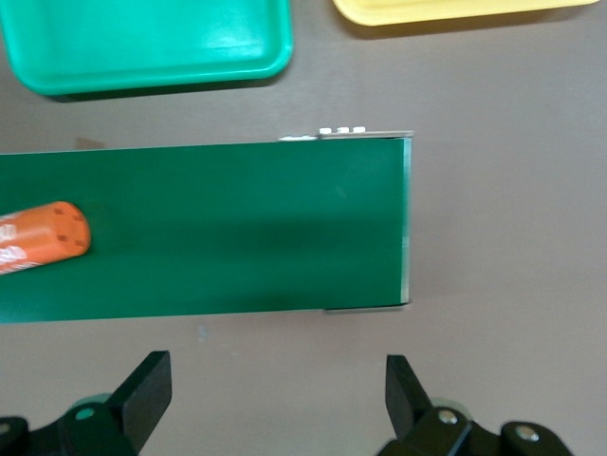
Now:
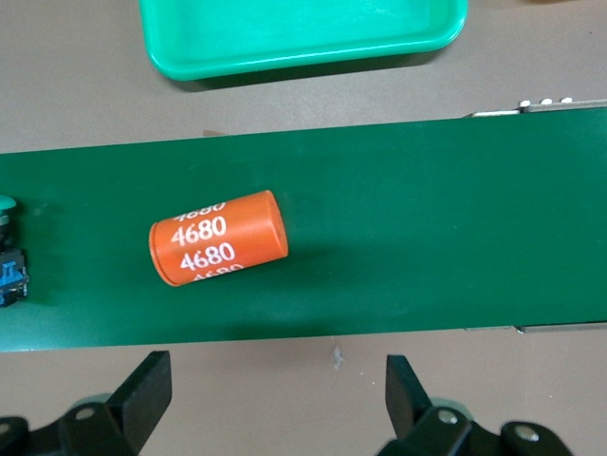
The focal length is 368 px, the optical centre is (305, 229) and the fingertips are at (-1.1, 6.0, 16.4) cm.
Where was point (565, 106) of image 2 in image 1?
[354, 136]
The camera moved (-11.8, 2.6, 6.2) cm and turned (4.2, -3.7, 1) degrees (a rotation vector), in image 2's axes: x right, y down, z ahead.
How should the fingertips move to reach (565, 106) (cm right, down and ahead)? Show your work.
In image 1: (354, 136)
Lens distortion: small
With the camera's turn undone = (354, 136) rotated by (-4.2, 3.7, -1) degrees = (376, 162)
Disparity in x = 376 - 565 = -189 px
Pixels from centre = 376 - 305 = 71 px
Depth = (focal length · move right - pixels from centre · move ahead) / disparity = (368 · (-11.8) - 71 · 6.2) / (-189) = (-4342.4 - 440.2) / (-189) = -4782.6 / (-189) = 25.3 cm
Right of the camera ≈ 18.1 cm
Down from the camera ≈ -8.5 cm
From the fingertips = (right, down, depth) - fingertips = (18.1, -8.5, 25.3) - (-1.1, 6.0, 16.4) = (19.2, -14.5, 8.9) cm
Between the fingers? no
